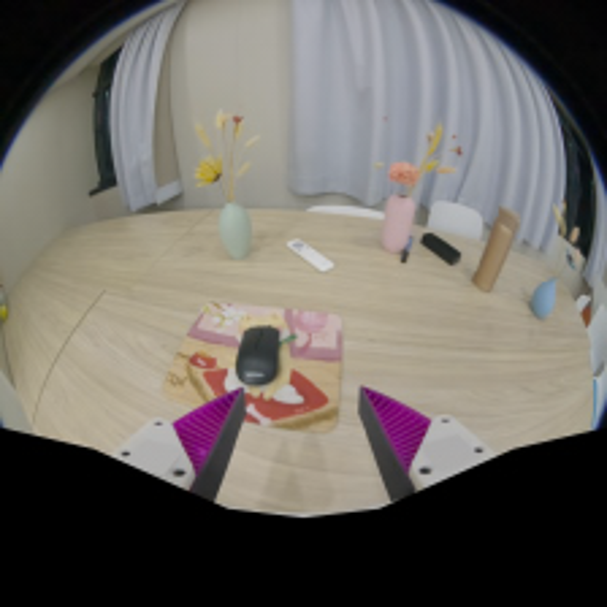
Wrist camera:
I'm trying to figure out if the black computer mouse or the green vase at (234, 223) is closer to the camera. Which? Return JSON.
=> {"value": "black computer mouse"}
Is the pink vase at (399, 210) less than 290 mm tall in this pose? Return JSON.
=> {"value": true}
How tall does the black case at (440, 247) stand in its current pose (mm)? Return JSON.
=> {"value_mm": 34}
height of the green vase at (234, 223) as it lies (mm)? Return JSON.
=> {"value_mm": 130}
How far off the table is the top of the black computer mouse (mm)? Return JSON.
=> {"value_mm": 38}
